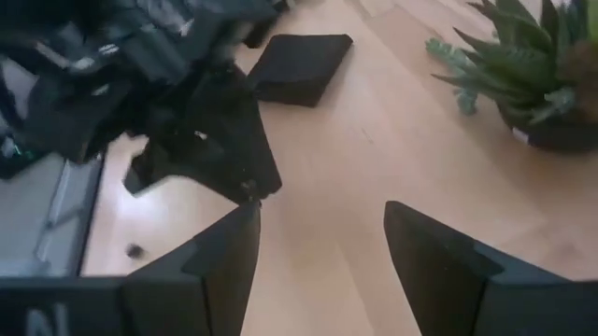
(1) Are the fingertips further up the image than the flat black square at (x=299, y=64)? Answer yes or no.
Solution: no
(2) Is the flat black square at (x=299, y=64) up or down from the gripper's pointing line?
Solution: up
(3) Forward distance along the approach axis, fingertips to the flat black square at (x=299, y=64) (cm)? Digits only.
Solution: 29.3
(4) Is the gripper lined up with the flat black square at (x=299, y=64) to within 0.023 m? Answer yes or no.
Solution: no
